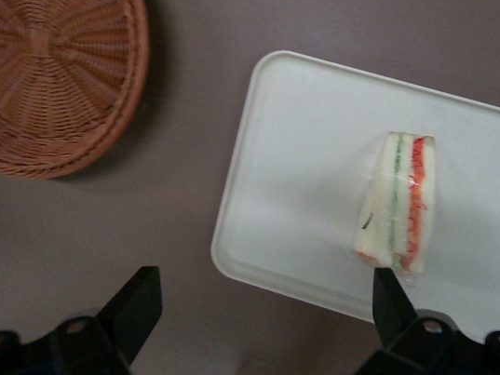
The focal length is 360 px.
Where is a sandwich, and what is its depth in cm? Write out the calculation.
Location: (401, 203)
Edges: (366, 193), (433, 208)
Apparent size = √((433 - 366)² + (208 - 193)²) = 69 px
Real size ≈ 7.0 cm
Depth = focal length × real size / apparent size = 360 × 7.0 / 69 = 36.5 cm
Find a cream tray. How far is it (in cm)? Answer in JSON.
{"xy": [304, 162], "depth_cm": 40.1}
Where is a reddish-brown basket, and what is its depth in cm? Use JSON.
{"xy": [51, 50], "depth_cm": 40.2}
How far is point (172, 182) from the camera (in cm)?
42.4
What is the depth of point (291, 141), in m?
0.400
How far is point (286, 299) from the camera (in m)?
0.428
